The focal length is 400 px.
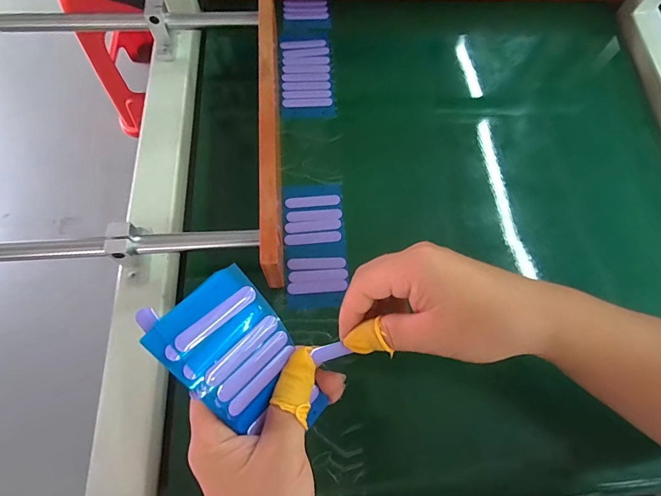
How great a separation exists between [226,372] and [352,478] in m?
0.145

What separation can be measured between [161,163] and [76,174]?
1.163m

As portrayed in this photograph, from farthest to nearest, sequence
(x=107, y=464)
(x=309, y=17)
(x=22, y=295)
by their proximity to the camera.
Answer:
1. (x=22, y=295)
2. (x=309, y=17)
3. (x=107, y=464)

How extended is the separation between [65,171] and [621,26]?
149.8 centimetres

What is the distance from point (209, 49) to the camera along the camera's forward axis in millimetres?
531

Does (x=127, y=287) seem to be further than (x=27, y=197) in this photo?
No

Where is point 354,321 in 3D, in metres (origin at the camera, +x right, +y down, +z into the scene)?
(0.016, 0.047, 0.256)

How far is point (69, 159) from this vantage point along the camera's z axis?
1349mm

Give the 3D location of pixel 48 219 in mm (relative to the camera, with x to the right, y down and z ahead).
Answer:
(-879, -88, 1260)

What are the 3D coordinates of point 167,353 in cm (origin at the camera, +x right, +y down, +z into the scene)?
(-8.4, 5.5, 20.8)

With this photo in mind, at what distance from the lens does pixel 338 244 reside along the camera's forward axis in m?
0.363

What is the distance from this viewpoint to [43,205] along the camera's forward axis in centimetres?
128.8

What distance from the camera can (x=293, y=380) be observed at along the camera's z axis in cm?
23.8

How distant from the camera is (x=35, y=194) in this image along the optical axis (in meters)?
1.314

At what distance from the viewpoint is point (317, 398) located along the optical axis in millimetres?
262

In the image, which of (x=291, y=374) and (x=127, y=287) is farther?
(x=127, y=287)

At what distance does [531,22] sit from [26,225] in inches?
56.52

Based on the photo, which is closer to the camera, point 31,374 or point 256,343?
point 256,343

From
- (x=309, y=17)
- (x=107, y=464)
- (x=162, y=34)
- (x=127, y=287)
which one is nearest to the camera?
(x=107, y=464)

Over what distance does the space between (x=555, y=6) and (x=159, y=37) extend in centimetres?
51.1

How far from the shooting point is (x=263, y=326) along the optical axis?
23.7 cm

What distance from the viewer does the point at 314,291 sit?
34.5 centimetres

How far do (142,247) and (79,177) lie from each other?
3.996 ft
